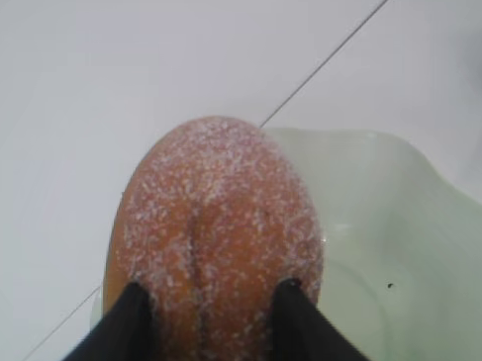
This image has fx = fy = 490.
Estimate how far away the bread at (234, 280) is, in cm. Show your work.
Real size ~ 5.3 cm
Edges: (105, 280), (320, 280)
Size in the image = 320 - 105 = 215 px
Depth = focal length * real size / size in the image = 490 * 5.3 / 215 = 12.1 cm
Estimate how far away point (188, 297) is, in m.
0.104
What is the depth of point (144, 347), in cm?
9.9
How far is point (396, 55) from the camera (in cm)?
32.4
